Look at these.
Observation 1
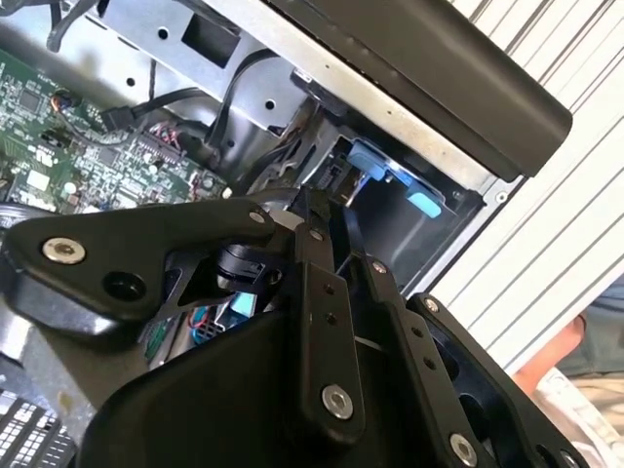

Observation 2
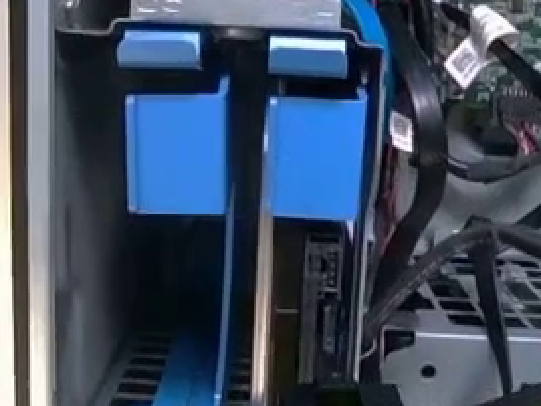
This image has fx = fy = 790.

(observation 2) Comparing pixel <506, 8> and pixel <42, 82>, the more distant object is pixel <506, 8>.
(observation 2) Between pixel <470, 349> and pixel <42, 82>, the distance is 0.151 m.
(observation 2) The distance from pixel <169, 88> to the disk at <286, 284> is 0.051 m.
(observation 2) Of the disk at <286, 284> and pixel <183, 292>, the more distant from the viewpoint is pixel <183, 292>.
